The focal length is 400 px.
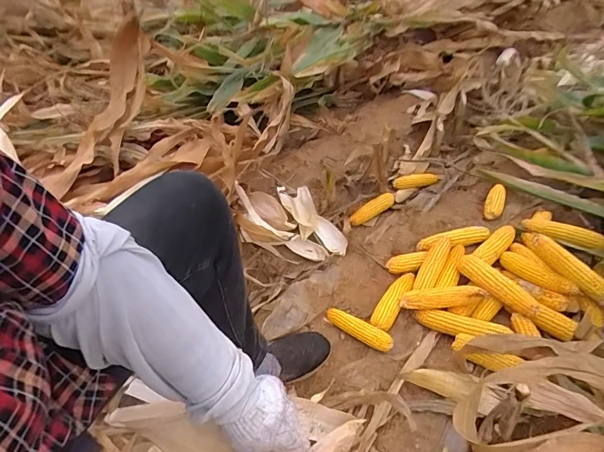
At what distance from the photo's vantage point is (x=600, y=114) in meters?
1.26

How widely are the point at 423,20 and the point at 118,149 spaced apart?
68.65 inches

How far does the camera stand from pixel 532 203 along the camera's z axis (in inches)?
45.78

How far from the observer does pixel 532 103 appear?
5.448 ft

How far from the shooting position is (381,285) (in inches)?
39.79

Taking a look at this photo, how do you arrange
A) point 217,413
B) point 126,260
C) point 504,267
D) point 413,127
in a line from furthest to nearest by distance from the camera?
1. point 413,127
2. point 504,267
3. point 217,413
4. point 126,260

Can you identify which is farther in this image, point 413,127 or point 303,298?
point 413,127

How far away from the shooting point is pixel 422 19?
6.890 feet

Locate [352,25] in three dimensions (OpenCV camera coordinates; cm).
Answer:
(26.0, -102.5, 205.9)

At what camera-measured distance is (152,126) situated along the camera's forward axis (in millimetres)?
1208

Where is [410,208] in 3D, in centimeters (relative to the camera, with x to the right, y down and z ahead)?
(32.2, -5.3, 119.4)

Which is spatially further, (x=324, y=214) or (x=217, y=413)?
(x=324, y=214)

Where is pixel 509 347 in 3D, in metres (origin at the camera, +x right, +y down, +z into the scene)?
(0.400, 0.235, 0.777)

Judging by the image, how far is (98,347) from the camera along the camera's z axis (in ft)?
1.29

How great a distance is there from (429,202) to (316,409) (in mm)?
698

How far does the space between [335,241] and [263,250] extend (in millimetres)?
212

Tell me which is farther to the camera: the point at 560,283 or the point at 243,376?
the point at 560,283

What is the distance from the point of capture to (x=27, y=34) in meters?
1.78

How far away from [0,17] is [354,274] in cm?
195.0

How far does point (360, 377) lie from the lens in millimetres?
854

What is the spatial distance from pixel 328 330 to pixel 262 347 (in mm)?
247

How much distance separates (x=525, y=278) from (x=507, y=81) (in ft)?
3.97

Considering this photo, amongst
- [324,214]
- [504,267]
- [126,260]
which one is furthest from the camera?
[324,214]
